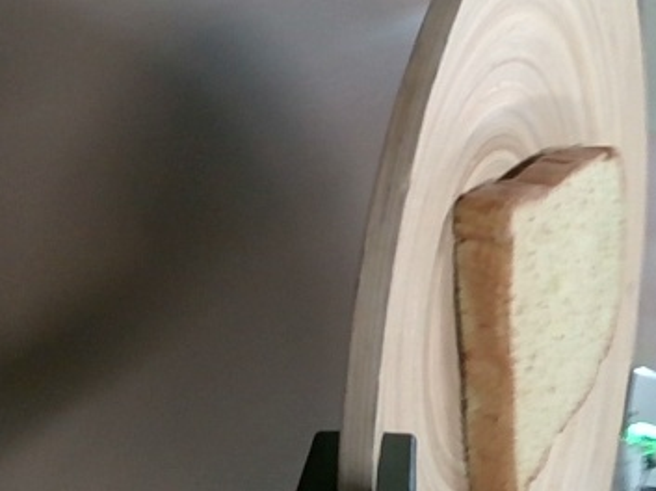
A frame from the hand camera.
Of the two, point (367, 337) and point (283, 207), the one nearest the camera is point (367, 337).
Between point (51, 441) and point (186, 419), the one that comes first in depth is point (51, 441).
The depth of point (140, 151) exceeds that of point (6, 240) by 4 centimetres.
Point (153, 320) has a depth from the camera of 27 centimetres.
